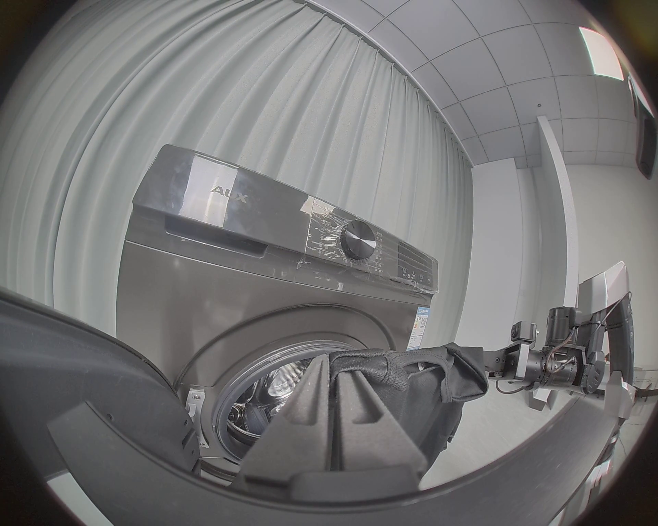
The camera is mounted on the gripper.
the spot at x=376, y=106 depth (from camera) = 1.066 metres
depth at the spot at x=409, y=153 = 1.245 metres
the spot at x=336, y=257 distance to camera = 0.250 metres
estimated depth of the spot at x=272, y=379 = 0.513 metres
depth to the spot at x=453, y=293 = 1.775 metres
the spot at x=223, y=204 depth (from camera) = 0.177 metres
